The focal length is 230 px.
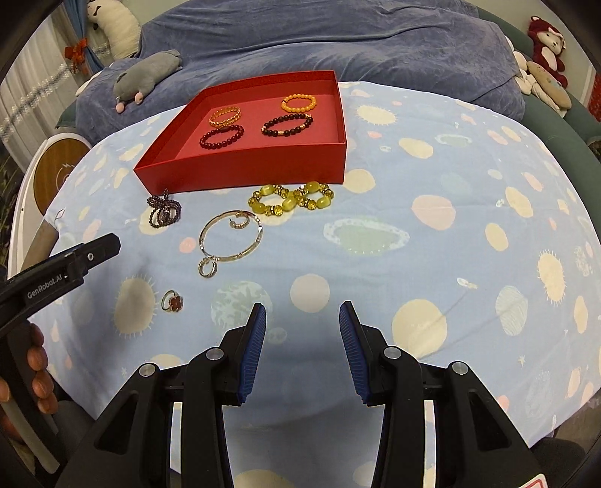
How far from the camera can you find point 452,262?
17.2cm

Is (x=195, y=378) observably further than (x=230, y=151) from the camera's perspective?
No

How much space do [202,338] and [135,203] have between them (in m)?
0.218

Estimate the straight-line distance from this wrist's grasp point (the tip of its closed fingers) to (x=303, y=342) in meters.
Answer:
0.038

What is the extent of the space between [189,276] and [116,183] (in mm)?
270

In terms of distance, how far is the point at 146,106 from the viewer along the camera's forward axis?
711mm

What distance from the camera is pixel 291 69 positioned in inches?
25.49

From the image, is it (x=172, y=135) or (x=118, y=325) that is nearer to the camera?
(x=118, y=325)

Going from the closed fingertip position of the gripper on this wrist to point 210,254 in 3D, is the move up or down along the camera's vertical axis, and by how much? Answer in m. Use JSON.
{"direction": "up", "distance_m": 0.035}

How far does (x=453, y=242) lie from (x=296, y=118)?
26.4 cm

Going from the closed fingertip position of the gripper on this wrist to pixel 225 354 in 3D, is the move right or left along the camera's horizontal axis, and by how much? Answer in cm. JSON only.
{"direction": "left", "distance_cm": 2.9}

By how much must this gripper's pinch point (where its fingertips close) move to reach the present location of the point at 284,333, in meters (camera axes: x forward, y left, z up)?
(0.032, 0.014, -0.022)

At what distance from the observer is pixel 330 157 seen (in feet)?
0.651

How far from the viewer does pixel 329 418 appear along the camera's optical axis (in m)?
0.127

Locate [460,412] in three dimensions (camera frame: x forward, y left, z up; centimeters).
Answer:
(4.6, -4.8, -4.9)

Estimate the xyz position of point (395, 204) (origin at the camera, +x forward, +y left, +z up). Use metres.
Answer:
(0.207, -0.089, 0.046)

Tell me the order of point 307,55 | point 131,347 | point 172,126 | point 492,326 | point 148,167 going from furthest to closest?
1. point 307,55
2. point 172,126
3. point 148,167
4. point 131,347
5. point 492,326

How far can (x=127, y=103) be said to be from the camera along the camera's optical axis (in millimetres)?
718

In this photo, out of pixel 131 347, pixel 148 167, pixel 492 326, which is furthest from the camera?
pixel 148 167

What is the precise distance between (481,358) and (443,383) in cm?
11.5

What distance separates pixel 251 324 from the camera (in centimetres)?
9.9

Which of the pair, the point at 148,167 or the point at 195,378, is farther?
the point at 148,167

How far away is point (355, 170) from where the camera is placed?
23.3 cm

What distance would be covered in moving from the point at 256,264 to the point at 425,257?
0.142 meters

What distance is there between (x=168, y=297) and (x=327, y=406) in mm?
160

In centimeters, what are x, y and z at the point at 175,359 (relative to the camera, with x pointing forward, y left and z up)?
(15.5, 10.2, -8.7)

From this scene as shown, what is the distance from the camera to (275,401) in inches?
5.37
